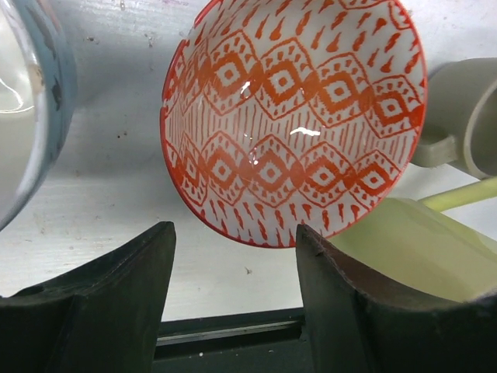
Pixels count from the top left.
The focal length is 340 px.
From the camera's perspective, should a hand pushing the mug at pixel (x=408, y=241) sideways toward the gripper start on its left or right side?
right
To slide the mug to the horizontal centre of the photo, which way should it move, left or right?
left
